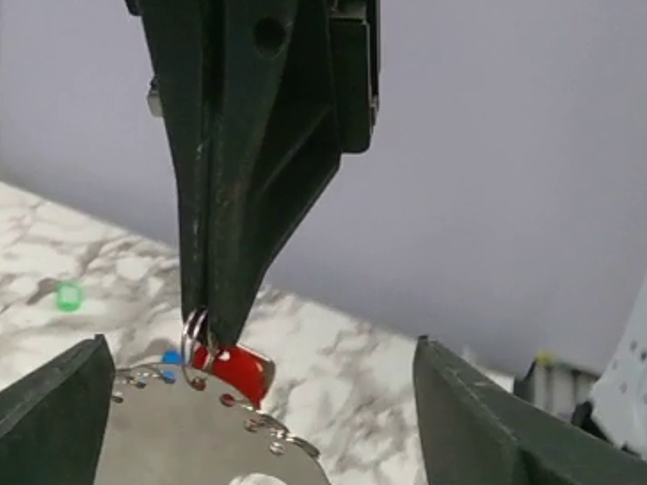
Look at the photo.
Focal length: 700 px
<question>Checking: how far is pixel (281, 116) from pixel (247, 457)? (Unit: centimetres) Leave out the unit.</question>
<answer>9.9</answer>
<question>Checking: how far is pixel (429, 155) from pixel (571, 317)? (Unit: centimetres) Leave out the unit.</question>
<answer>24.2</answer>
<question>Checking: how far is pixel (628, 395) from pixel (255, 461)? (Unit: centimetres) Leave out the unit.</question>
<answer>32.9</answer>
